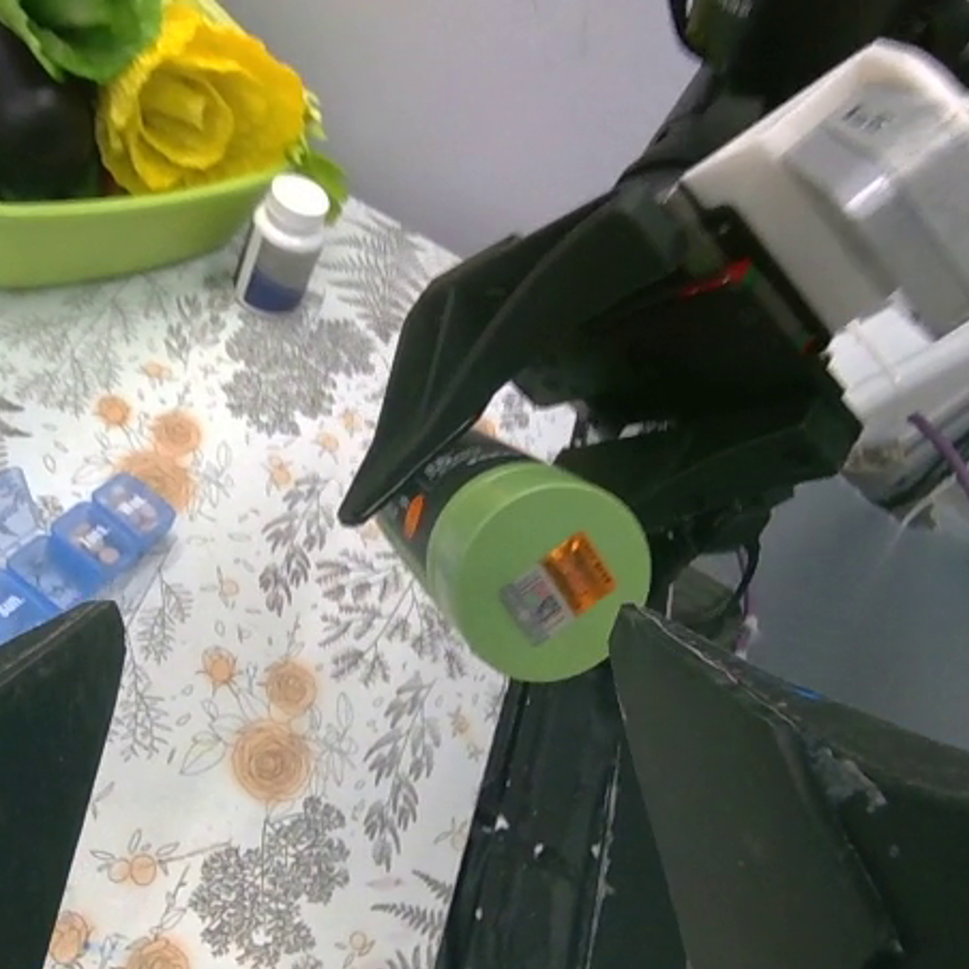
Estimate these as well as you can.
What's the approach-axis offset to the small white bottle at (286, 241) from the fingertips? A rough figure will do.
In the gripper's forward direction, the gap from the tips to the small white bottle at (286, 241) measures 0.41 m.
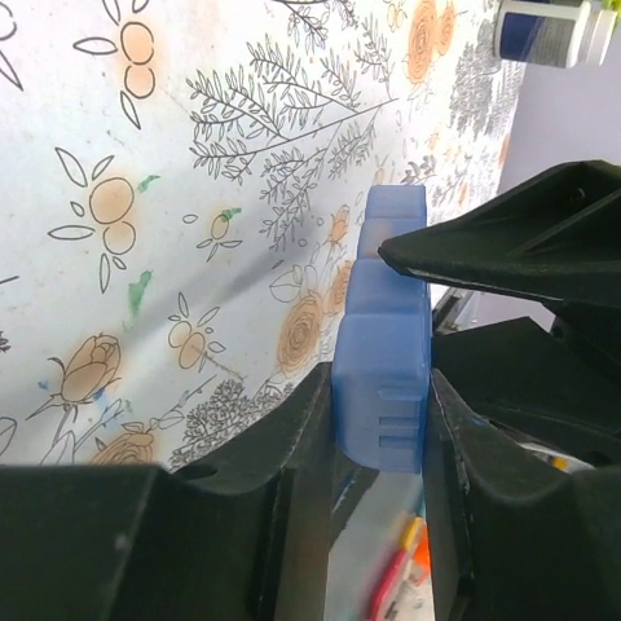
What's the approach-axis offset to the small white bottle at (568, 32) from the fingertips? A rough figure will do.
In the gripper's forward direction, the gap from the tips to the small white bottle at (568, 32) measures 0.33 m.
